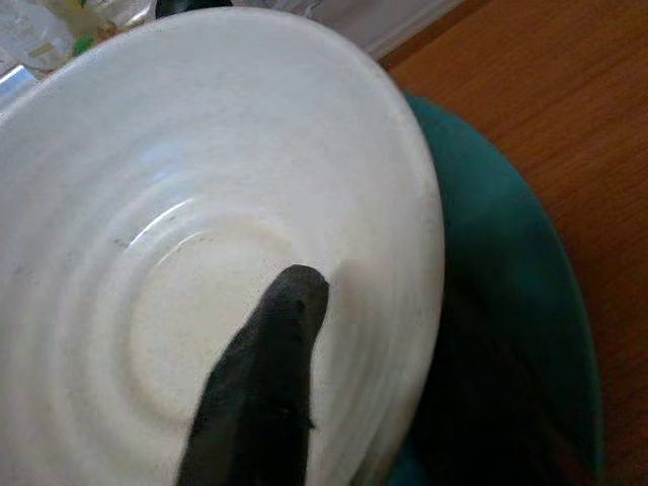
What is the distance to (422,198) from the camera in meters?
0.075

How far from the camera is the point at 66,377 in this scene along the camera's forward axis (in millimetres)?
141

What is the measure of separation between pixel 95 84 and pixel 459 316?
0.146 m

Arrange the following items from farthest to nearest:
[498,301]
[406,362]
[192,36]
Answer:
[192,36] → [498,301] → [406,362]

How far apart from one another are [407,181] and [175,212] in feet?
0.361

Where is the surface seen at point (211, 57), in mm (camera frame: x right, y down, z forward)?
(-37, -61, 135)

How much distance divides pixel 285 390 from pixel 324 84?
0.276ft

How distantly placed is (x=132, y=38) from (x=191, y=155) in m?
0.043

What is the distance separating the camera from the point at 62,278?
15.4 cm

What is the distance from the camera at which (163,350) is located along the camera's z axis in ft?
0.465

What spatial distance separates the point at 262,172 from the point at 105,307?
0.258 ft

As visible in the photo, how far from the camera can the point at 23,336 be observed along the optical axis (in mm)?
144

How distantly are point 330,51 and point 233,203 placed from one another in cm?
7.0

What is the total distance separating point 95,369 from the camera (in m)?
0.143

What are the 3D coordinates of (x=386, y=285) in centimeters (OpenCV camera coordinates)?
(1.5, 1.1, 9.6)

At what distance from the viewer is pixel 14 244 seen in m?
0.149

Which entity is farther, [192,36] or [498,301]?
[192,36]

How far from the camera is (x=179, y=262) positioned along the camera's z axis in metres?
0.155

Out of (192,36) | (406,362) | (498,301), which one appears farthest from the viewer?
(192,36)

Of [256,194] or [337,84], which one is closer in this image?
[337,84]

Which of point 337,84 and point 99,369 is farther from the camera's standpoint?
point 99,369

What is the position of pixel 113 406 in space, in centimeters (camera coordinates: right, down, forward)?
(-7.1, 5.6, 13.7)

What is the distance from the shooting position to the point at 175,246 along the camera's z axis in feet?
0.521
